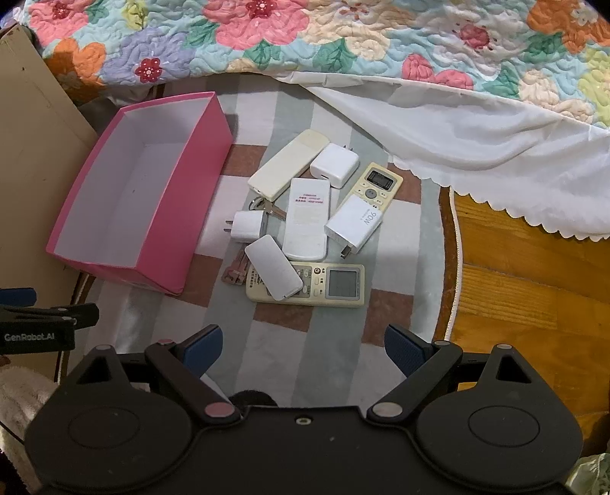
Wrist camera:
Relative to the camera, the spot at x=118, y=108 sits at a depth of 39.6cm.
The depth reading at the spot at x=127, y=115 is 38.0cm.
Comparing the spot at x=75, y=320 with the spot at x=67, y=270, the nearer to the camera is the spot at x=75, y=320.
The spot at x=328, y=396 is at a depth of 29.4cm.
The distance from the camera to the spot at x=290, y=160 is 39.3cm.
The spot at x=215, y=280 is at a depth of 35.3cm.
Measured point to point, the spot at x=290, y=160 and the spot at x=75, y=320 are 34.1cm apart.
